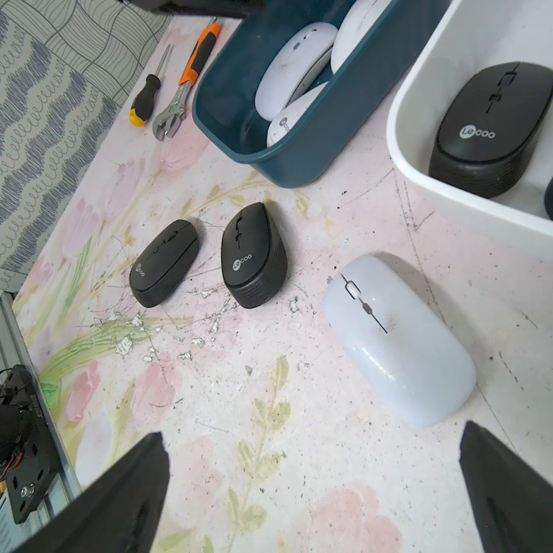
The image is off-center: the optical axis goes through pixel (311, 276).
Question: Find x, y, z, in centimetres, such that the white mouse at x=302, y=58 is at the fingertip point plus (x, y, z) along the camera axes x right, y down, z forward.
Answer: (-0.9, -24.9, 21.5)

